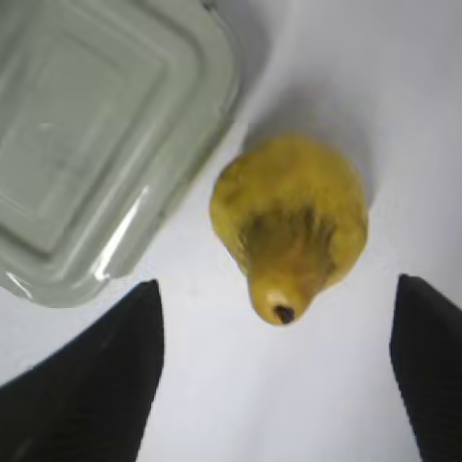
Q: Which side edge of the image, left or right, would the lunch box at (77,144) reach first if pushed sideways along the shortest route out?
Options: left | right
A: left
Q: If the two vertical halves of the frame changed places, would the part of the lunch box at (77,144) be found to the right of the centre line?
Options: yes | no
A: yes
